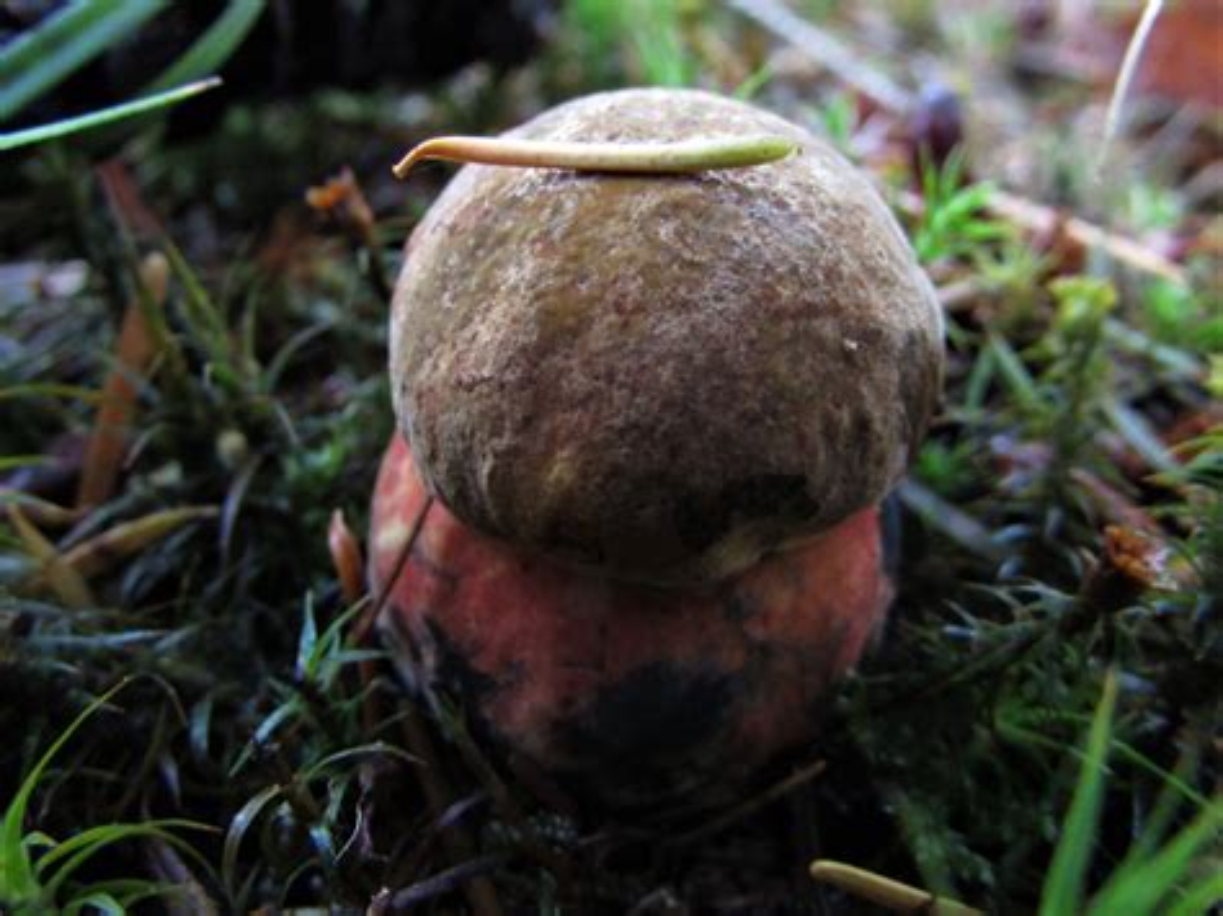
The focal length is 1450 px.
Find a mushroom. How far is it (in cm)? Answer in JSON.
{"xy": [648, 442], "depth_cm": 6.8}
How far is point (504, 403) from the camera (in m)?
0.07
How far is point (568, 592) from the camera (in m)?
0.08
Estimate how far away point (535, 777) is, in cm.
8.2
